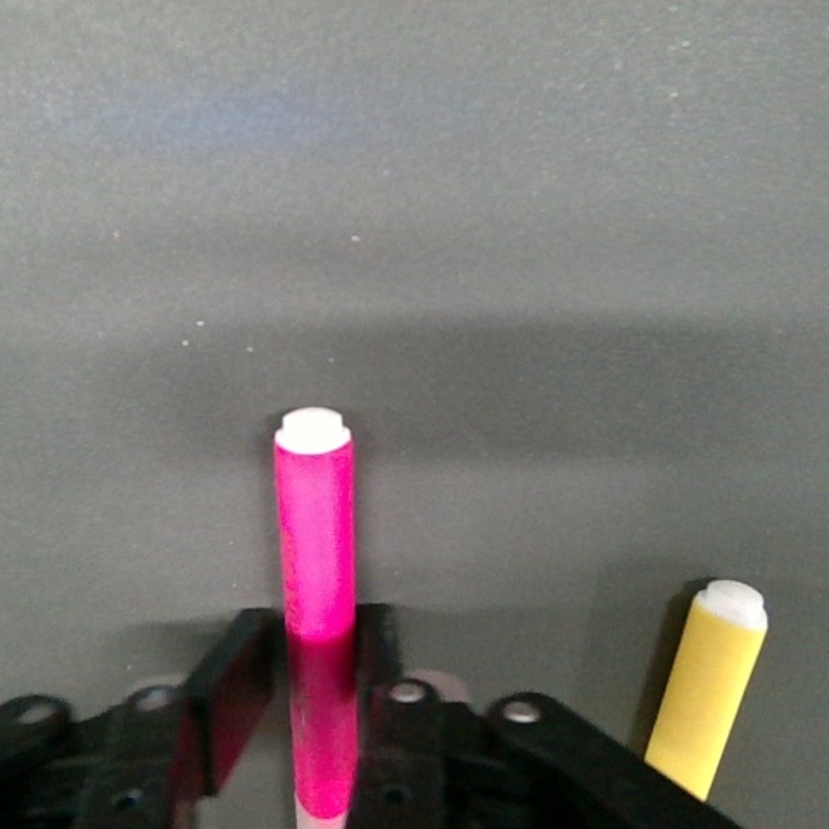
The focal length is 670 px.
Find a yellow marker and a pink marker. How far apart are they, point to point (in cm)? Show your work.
Yellow marker: pixel (726, 620), depth ≈ 14.6 cm
Pink marker: pixel (311, 441), depth ≈ 12.6 cm
Difference in the image plane ≈ 9.8 cm
Depth difference = 14.6 - 12.6 = 2.0 cm
Straight-line distance = sqrt(difference in the image plane^2 + depth difference^2) = sqrt(9.8^2 + 2.0^2) = 10.0 cm
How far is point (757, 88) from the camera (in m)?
0.128
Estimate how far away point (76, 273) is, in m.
0.131
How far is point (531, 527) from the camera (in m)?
0.152
